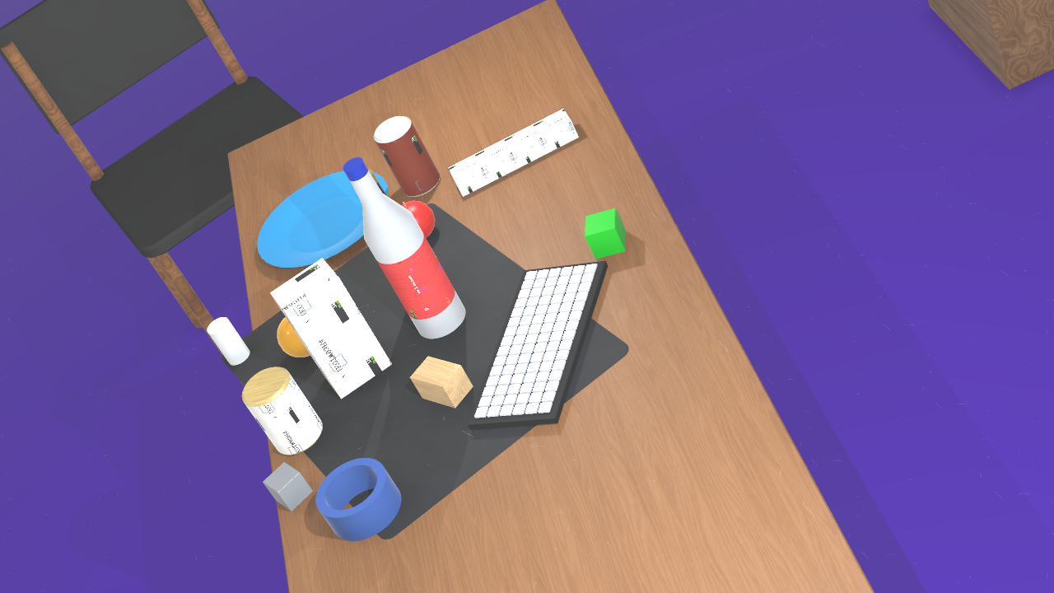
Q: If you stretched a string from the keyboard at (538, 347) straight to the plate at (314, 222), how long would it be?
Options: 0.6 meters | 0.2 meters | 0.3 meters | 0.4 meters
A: 0.6 meters
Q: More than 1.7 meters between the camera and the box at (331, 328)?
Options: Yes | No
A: Yes
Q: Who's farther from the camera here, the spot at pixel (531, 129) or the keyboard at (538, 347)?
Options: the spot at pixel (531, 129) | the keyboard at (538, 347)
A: the spot at pixel (531, 129)
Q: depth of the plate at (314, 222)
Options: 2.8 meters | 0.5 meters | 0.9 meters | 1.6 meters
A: 2.8 meters
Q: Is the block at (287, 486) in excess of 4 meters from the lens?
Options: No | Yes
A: No
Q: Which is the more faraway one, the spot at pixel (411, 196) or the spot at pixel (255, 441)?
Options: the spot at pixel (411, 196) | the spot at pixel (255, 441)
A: the spot at pixel (255, 441)
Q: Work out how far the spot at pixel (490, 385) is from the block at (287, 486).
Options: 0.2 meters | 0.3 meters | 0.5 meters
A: 0.3 meters
